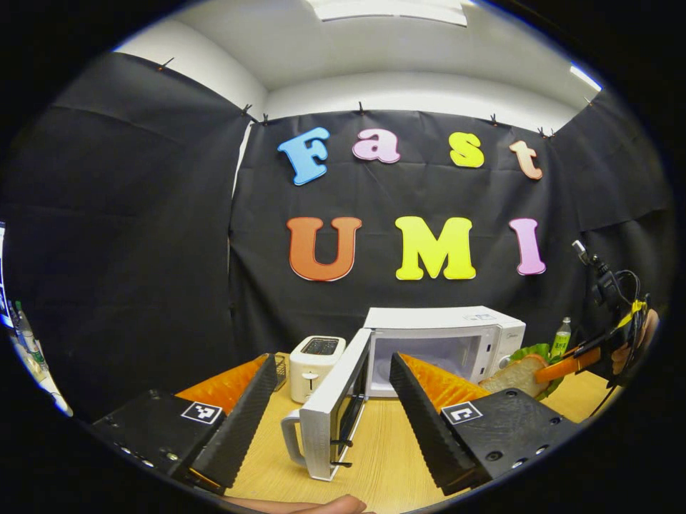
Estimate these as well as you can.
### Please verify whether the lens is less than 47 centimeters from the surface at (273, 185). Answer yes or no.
No.

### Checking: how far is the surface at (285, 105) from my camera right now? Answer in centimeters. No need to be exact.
That's 105 centimeters.

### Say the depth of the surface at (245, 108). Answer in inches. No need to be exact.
Its depth is about 35 inches.

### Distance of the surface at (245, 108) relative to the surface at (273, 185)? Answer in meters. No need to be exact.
0.57 meters or so.

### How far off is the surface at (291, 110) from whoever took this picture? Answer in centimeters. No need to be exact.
About 104 centimeters from the camera.

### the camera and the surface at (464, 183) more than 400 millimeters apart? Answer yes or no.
Yes.

